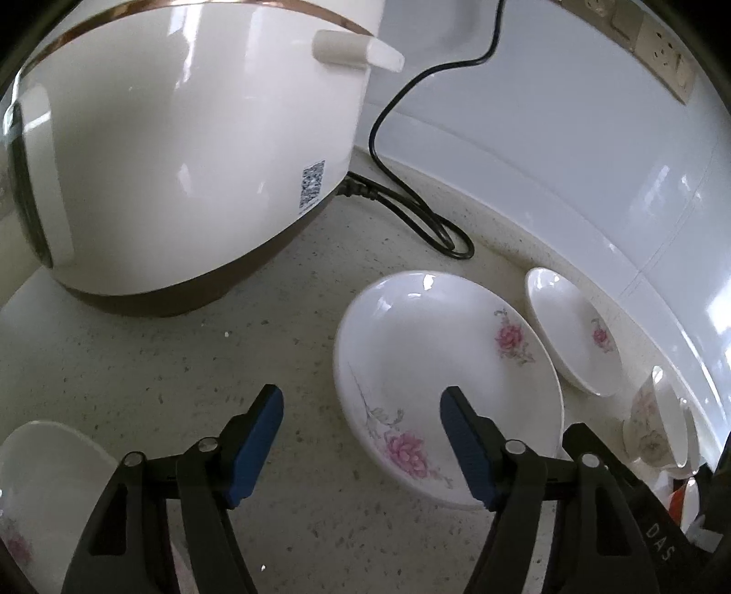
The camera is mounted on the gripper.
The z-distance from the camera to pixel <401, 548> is 10.7 centimeters.
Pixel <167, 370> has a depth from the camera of 12.5 centimeters.
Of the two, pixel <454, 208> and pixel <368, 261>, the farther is pixel <454, 208>.
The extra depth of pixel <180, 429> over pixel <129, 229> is 2.9 centimeters.
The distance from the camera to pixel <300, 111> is 10.6 centimeters.
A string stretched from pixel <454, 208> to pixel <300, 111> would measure 24.2 centimeters.
